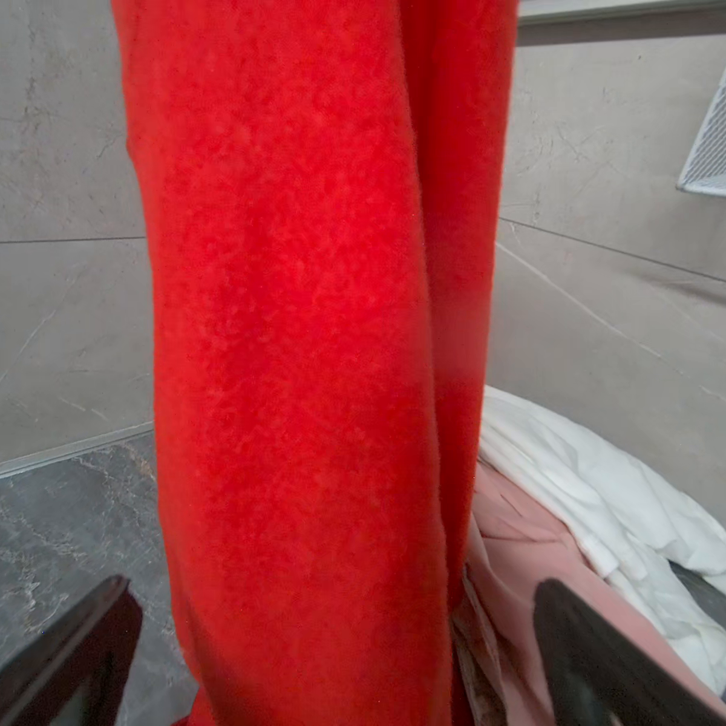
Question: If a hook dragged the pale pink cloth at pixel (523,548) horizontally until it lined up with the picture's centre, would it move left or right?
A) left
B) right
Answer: A)

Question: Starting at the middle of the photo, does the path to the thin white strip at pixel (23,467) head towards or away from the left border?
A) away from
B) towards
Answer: B)

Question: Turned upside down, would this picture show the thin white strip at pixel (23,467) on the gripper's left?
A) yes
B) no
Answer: B)

